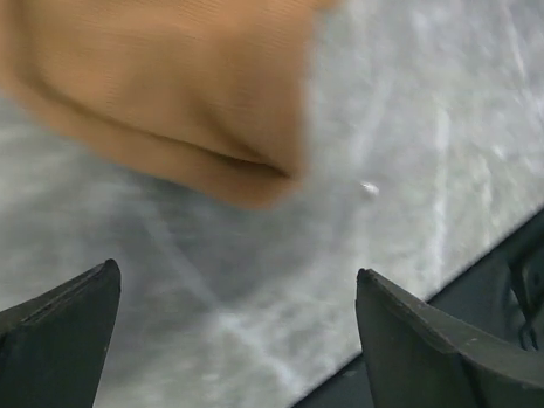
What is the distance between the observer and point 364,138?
20.9 cm

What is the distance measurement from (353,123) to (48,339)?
0.500ft

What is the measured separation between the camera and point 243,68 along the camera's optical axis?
155 millimetres

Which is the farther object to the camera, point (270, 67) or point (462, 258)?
point (462, 258)

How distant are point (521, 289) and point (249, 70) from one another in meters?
0.214

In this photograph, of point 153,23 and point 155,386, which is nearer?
point 153,23

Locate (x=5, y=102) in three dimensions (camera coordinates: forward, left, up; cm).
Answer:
(14.1, 8.4, 3.2)

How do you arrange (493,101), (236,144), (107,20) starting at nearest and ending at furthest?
(107,20), (236,144), (493,101)

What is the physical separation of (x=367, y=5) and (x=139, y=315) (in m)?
0.159

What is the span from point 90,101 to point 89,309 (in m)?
0.064

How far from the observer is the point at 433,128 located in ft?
0.747

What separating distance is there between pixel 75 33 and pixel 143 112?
0.099ft

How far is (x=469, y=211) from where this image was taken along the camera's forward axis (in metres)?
0.249

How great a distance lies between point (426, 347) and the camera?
3.47 inches

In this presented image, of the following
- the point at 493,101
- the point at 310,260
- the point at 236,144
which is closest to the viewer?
the point at 236,144

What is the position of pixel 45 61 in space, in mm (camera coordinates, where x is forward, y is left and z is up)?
(134, 67, 42)

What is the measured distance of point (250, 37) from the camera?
157mm

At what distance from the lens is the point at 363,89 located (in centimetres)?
20.5

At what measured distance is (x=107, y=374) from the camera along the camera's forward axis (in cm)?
16.8

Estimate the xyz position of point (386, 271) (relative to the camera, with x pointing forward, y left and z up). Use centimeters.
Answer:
(22.7, -5.7, -3.4)

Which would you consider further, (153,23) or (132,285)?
(132,285)

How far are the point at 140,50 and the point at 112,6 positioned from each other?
1.5cm

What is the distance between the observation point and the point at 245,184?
17.1 cm
